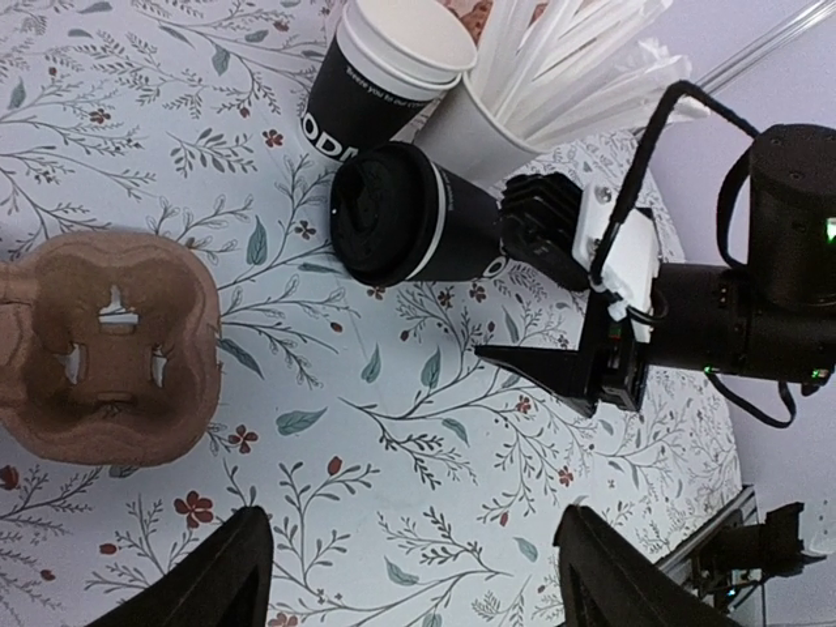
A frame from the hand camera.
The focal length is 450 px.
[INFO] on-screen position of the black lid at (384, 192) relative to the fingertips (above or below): above
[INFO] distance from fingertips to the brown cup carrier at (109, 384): 176 millimetres
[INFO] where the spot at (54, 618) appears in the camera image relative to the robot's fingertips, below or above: below
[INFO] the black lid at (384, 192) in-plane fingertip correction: 18 millimetres left; 39 millimetres up
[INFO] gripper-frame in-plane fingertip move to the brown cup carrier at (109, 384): 152 millimetres left; 26 millimetres down
